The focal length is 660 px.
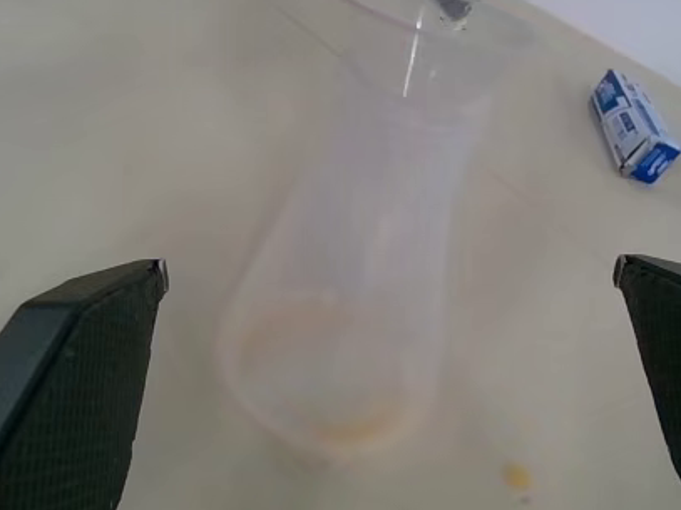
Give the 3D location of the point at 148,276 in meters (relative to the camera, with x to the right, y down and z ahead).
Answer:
(-0.027, 0.003, 0.095)

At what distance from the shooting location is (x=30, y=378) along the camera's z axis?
6.4 cm

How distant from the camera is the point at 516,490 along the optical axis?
0.24m

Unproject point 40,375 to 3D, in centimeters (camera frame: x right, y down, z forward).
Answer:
(-2.9, 1.2, 6.5)

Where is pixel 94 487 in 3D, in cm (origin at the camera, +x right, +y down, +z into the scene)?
(-2.7, 2.6, 7.4)

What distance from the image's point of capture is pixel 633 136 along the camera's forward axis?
50.3cm

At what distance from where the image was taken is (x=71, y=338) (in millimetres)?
70

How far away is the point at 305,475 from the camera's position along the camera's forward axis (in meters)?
0.23

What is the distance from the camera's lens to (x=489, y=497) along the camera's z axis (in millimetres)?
236

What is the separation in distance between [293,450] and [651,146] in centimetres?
38.5

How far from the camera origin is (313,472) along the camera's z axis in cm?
23.4

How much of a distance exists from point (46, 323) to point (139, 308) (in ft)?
0.06

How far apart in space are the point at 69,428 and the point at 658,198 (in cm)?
50.3

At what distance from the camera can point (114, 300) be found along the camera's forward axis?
82 millimetres

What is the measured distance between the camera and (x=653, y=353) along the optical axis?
0.295 ft
